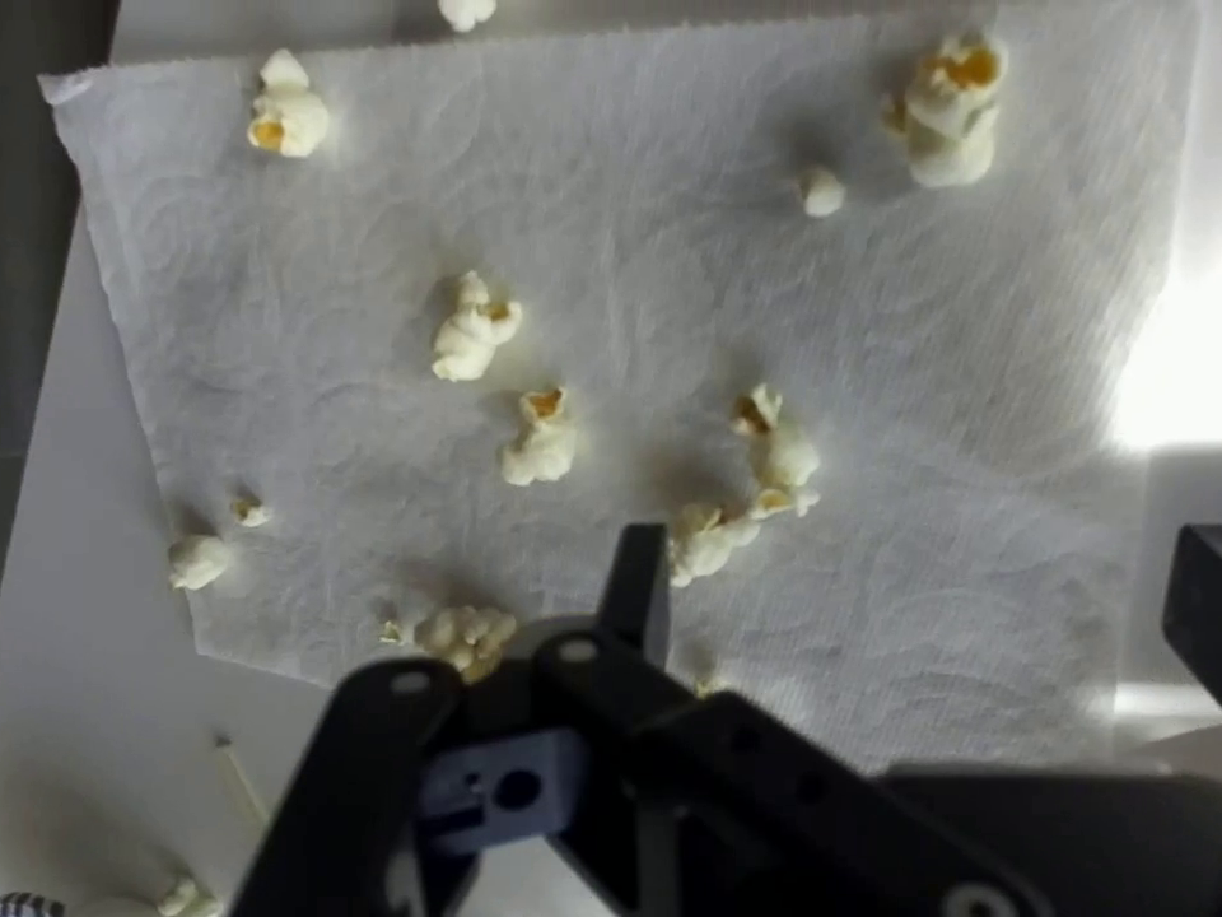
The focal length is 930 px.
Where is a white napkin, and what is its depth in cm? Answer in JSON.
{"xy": [573, 163], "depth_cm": 19.8}
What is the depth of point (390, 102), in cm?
21.2
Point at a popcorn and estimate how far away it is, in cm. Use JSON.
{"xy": [290, 122], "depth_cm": 21.3}
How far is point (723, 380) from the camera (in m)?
0.201
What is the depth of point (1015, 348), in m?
0.173
